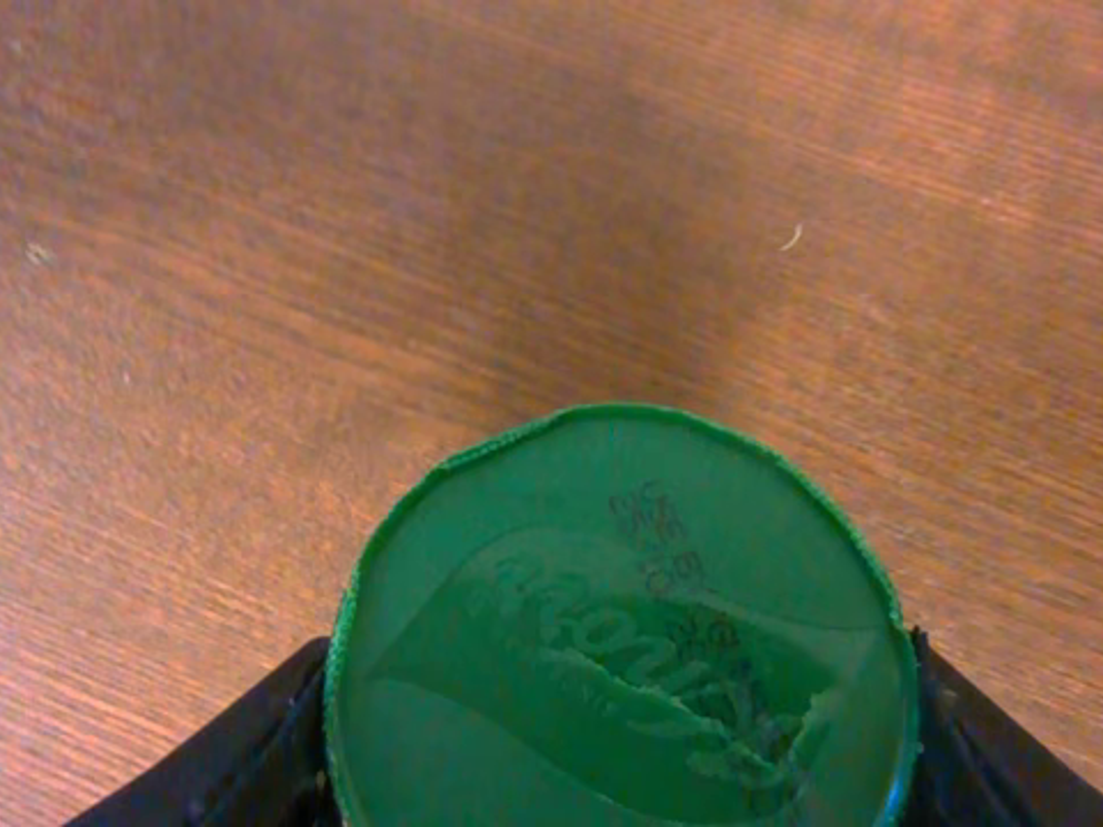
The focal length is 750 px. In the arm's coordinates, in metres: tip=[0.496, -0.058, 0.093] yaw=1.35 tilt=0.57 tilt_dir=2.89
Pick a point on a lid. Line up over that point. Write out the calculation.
Lid: at (621, 658)
Going straight down, the gripper lands at: (600, 684)
Offset right in the picture ≈ 0.002 m
Offset up in the picture ≈ 0.007 m
Picture right, in the arm's axes = (cos(yaw), sin(yaw)) = (cos(1.35), sin(1.35)) = (0.219, 0.976)
Picture up, in the arm's axes = (-sin(yaw), cos(yaw)) = (-0.976, 0.219)
Move = offset right × picture right + offset up × picture up = 0.002 × (0.219, 0.976) + 0.007 × (-0.976, 0.219) = (-0.006, 0.003) m
New position = tip + move = (0.496, -0.058) + (-0.006, 0.003) = (0.490, -0.055) m
Distance to move = √((-0.006)² + 0.003²) = 0.007 m
Lined up to begin with (within 0.02 m)? 0.007 < 0.02, so yes
